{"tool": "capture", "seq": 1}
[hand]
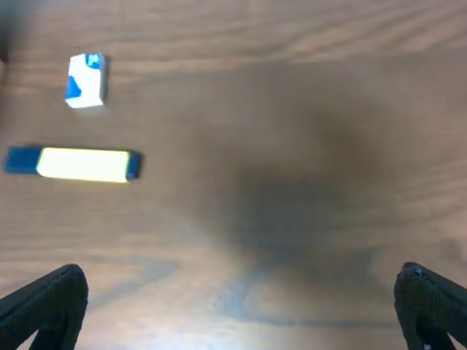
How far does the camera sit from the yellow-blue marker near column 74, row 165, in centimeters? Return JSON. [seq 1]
{"result_cm": 27.2}
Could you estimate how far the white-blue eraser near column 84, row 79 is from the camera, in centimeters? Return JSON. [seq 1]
{"result_cm": 30.0}
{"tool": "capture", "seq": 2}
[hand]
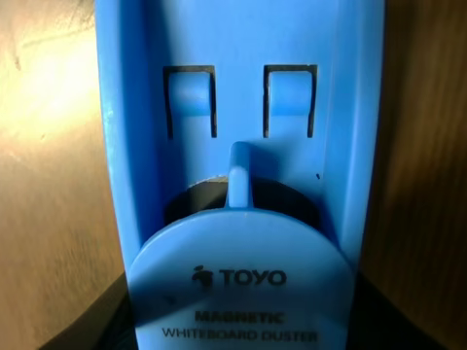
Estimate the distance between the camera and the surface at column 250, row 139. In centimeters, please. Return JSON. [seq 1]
{"result_cm": 28.1}
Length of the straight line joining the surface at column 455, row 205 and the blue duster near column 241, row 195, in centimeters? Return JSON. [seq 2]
{"result_cm": 6.5}
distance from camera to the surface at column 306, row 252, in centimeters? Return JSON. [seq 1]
{"result_cm": 24.6}
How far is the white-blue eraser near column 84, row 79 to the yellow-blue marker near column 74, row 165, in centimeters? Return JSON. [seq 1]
{"result_cm": 8.6}
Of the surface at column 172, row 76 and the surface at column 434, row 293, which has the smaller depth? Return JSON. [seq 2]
{"result": "surface at column 172, row 76"}
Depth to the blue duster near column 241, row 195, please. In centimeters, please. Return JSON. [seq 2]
{"result_cm": 6.3}
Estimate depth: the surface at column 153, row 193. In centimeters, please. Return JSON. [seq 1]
{"result_cm": 27.0}
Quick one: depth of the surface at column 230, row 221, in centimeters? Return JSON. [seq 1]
{"result_cm": 25.7}
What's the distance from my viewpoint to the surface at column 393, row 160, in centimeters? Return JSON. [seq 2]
{"result_cm": 8.3}
